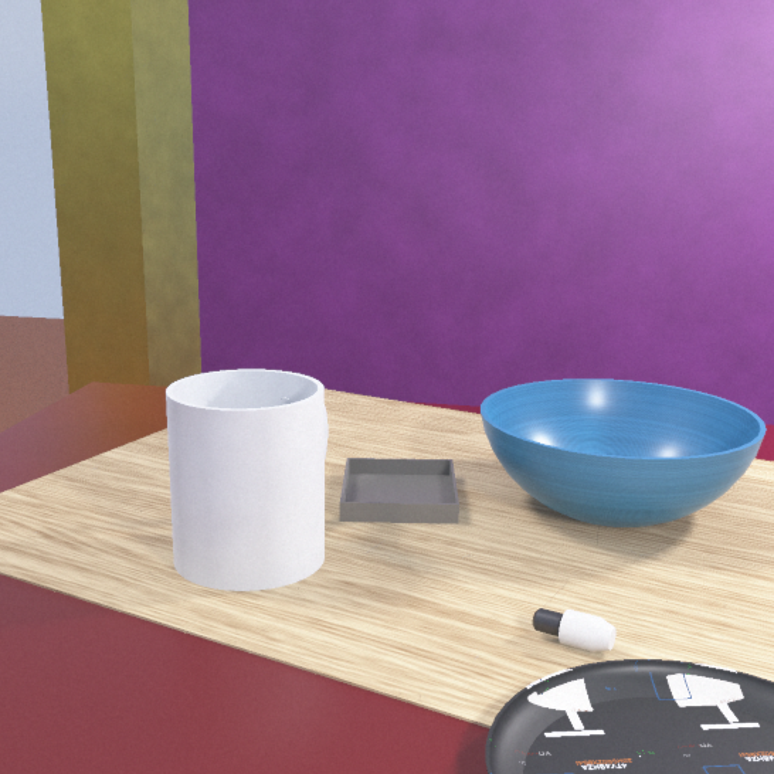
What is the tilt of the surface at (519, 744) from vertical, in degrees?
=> 67 deg
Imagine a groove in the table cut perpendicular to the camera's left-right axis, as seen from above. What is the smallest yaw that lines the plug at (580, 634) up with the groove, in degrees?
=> 60 deg
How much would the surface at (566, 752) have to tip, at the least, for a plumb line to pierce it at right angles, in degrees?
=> 0 deg
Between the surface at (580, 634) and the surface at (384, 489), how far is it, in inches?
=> 8 inches
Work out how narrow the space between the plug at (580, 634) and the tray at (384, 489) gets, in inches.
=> 5 inches
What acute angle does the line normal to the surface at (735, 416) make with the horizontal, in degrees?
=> 15 deg
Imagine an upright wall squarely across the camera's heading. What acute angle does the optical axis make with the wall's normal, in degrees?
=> 15 deg
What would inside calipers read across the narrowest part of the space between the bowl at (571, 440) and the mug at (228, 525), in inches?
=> 4 inches
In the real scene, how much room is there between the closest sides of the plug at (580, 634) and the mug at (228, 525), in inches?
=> 5 inches
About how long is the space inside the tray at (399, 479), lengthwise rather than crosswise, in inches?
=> 3 inches
